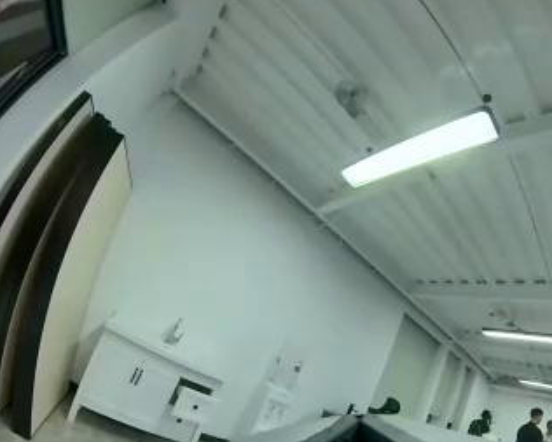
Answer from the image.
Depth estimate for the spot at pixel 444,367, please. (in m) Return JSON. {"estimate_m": 3.720}
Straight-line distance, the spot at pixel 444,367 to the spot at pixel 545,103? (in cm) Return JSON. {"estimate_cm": 465.5}
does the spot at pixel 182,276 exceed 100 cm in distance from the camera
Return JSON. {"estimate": true}
